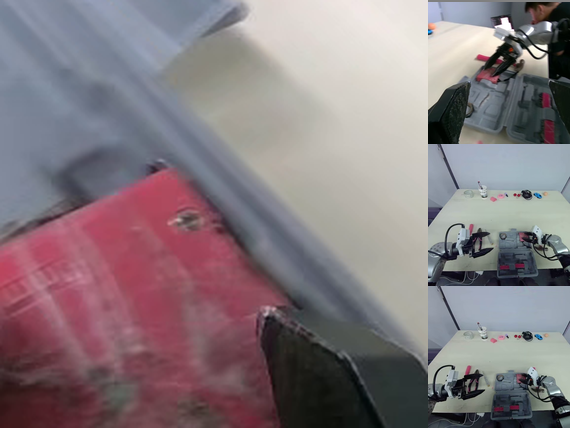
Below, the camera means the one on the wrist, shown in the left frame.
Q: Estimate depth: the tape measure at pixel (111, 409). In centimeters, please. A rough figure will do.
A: 10 centimeters.
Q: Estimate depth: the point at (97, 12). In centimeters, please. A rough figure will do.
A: 15 centimeters.
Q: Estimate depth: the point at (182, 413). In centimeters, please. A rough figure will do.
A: 10 centimeters.
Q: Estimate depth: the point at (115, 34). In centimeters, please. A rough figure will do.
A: 15 centimeters.
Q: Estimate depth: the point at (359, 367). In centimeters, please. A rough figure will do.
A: 8 centimeters.
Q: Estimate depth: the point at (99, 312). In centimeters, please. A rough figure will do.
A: 11 centimeters.
